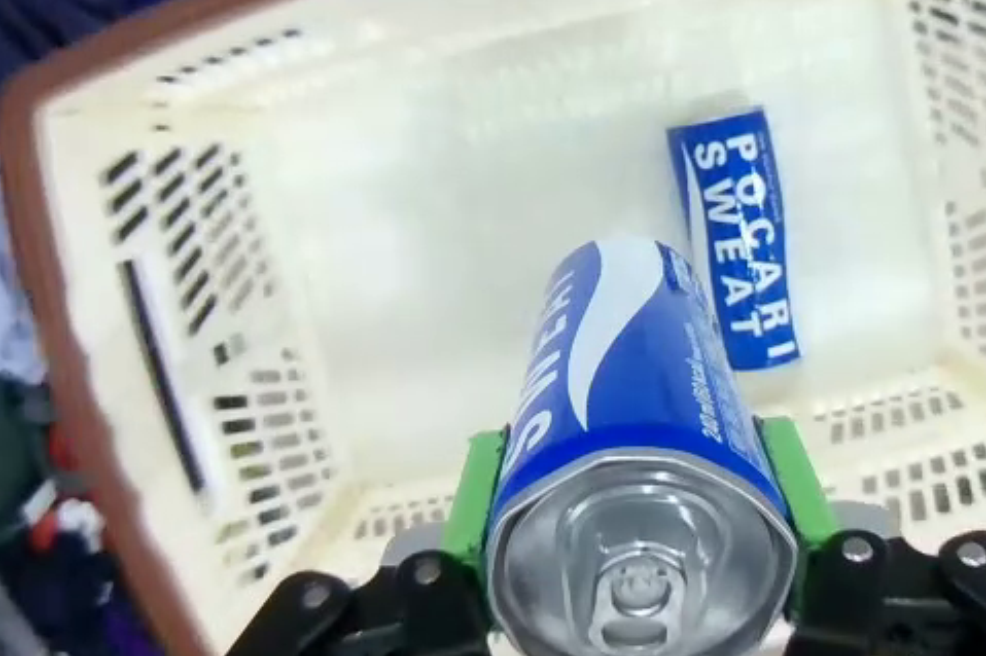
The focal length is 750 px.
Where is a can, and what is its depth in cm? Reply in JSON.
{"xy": [723, 155], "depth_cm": 35.3}
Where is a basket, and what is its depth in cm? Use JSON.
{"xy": [301, 190], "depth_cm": 39.9}
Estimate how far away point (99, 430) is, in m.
0.220
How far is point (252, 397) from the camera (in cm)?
33.0
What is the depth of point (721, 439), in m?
0.115
